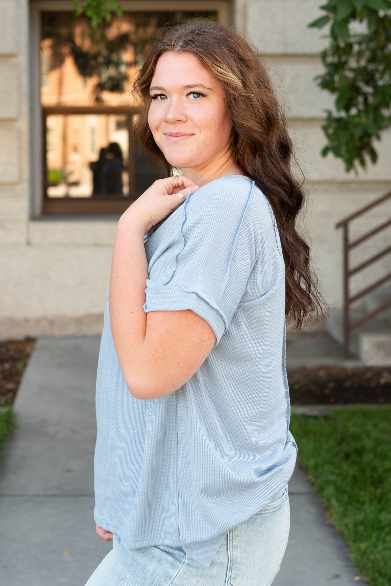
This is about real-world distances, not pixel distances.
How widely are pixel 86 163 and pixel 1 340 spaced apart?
2.18 meters

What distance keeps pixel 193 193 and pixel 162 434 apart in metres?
0.48

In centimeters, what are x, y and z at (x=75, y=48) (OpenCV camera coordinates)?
(-130, -264, 730)

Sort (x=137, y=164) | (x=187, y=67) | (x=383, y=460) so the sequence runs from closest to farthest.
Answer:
(x=187, y=67) → (x=383, y=460) → (x=137, y=164)

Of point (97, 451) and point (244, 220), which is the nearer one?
point (244, 220)

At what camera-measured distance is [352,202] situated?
7.22 m

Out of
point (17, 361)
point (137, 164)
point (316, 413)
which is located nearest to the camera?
point (316, 413)

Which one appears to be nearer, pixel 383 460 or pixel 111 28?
pixel 383 460

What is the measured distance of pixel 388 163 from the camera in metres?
7.18

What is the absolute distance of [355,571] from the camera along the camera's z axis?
2.97 m

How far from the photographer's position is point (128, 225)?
54.9 inches

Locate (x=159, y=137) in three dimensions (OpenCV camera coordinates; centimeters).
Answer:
(-8, -35, 153)

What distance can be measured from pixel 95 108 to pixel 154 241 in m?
6.55

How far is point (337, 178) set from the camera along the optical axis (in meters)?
7.15

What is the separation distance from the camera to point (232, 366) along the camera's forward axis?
1.34m

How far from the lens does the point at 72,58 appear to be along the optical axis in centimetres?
732

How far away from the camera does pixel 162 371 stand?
1220 mm

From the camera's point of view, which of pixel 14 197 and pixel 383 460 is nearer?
pixel 383 460

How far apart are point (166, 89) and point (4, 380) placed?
4745 mm

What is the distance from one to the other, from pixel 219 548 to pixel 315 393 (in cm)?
418

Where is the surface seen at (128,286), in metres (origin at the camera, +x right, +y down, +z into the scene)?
(-0.13, -0.01, 1.30)

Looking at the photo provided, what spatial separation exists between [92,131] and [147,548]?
676 cm

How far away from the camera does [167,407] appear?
1.32 meters
